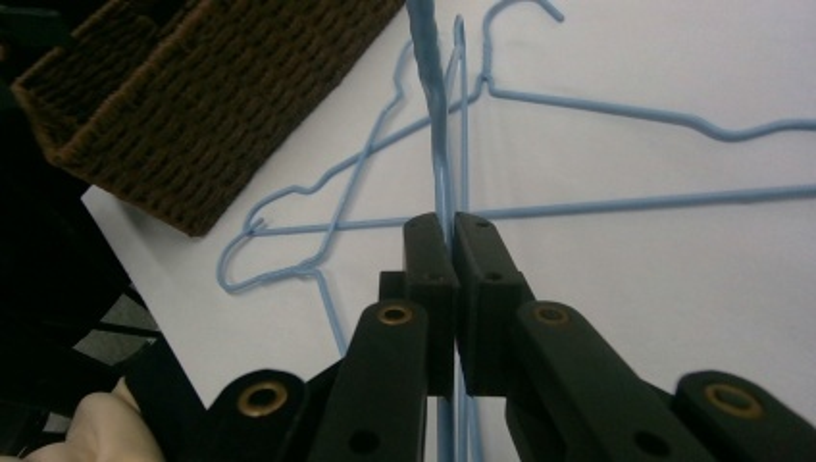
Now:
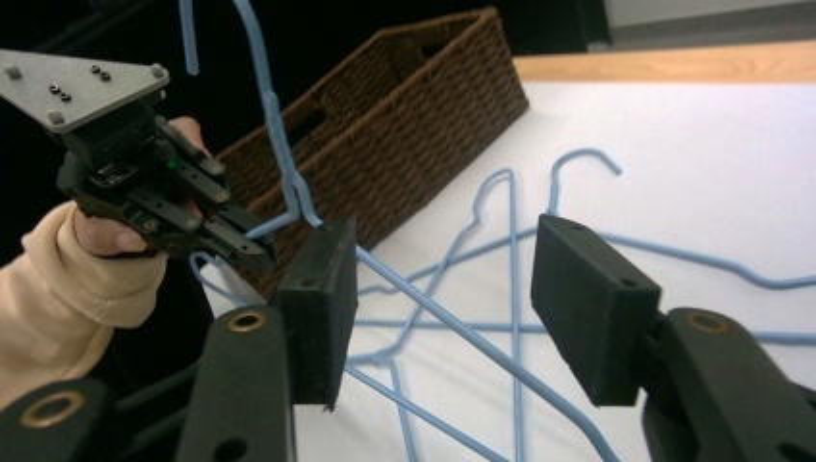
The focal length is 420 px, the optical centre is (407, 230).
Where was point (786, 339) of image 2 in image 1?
[745, 197]
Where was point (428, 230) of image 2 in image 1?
[344, 113]
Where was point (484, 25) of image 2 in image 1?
out of view
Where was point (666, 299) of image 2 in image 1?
[617, 166]
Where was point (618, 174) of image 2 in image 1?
[560, 21]
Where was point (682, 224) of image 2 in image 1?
[633, 75]
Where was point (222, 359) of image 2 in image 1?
on the gripper
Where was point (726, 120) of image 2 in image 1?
out of view
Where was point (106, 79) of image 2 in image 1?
out of view
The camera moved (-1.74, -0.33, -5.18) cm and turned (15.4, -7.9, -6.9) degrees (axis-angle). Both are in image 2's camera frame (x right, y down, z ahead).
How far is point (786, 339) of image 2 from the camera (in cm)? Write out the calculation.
Same point in image 1: (745, 197)
Lens distortion: small
Corrected for the turn = (745, 197) rotated by (-15.4, 7.9, 6.9) degrees = (861, 367)
Shift in x = 861 - 786 = 75 px
Pixels from centre = 861 - 407 = 454 px
Depth = (focal length * move right - pixels from centre * move ahead) / shift = (420 * (-1.74) - 454 * (-5.18)) / 75 = (-730.8 - (-2351.72)) / 75 = 1620.92 / 75 = 21.6 cm
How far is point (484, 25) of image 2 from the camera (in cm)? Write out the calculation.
Same point in image 1: out of view, so can't triangulate
Estimated depth: about 43.6 cm
